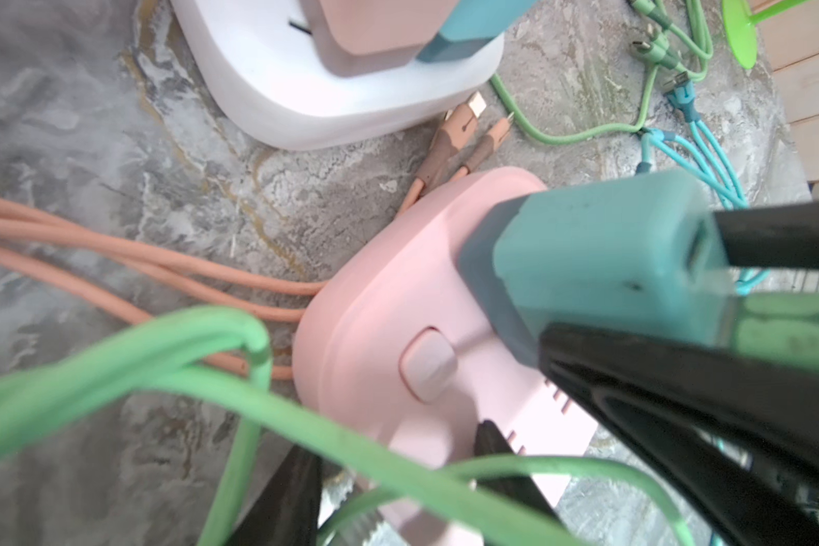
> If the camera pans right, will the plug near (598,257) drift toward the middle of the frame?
yes
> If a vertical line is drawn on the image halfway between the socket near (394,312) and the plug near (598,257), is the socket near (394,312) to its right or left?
left
